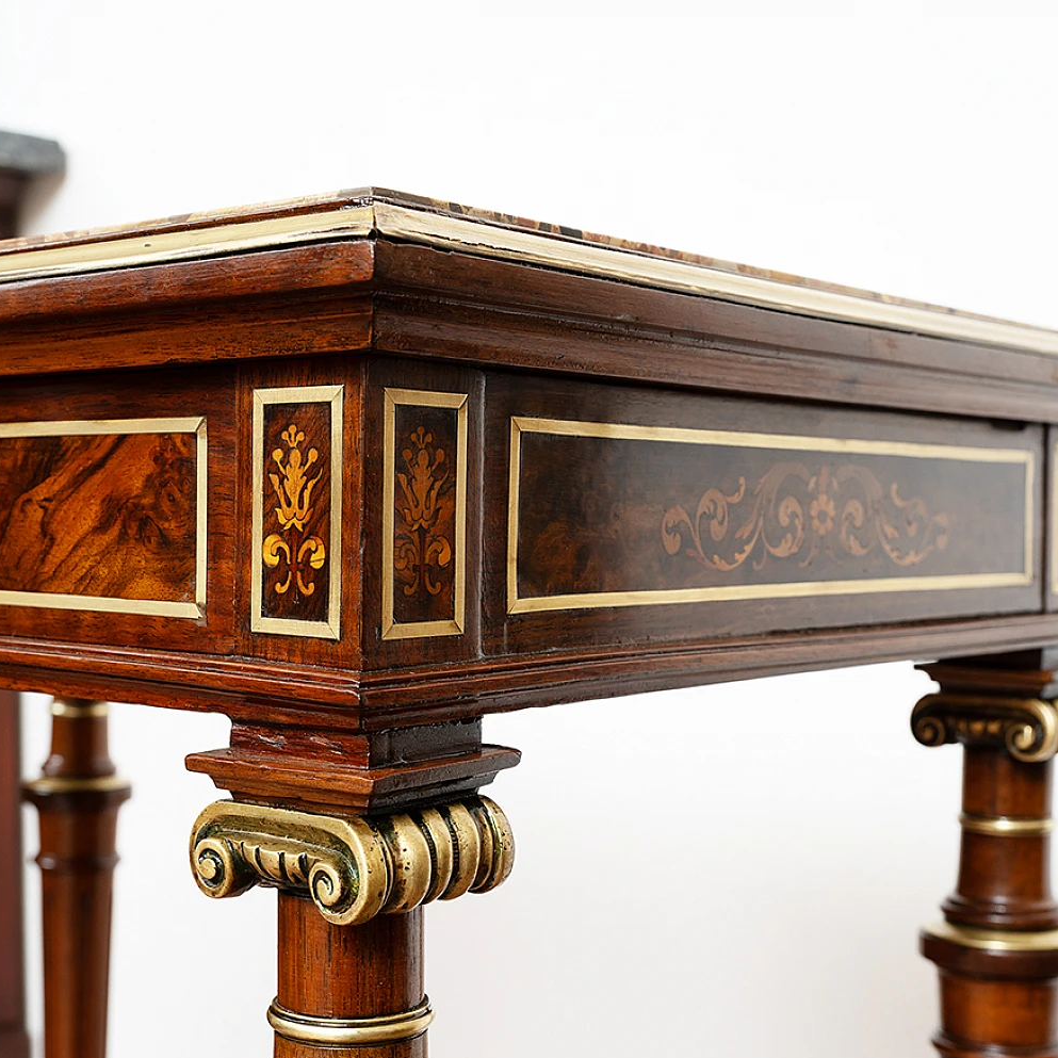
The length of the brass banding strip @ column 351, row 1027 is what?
6 centimetres
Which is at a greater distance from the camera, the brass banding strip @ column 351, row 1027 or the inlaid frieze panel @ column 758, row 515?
the inlaid frieze panel
